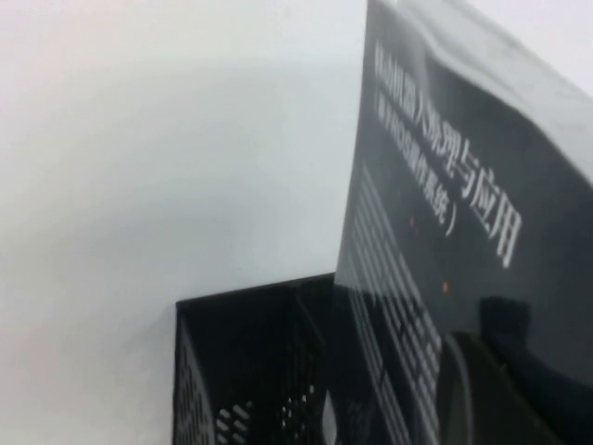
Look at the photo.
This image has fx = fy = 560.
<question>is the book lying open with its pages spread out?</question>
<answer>no, it's closed</answer>
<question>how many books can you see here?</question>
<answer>just one</answer>
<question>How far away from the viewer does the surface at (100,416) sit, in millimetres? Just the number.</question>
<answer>457</answer>
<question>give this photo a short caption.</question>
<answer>dark book by a black mesh holder</answer>
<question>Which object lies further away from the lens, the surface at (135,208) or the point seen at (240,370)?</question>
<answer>point seen at (240,370)</answer>
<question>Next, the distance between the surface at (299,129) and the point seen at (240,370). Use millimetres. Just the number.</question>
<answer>205</answer>
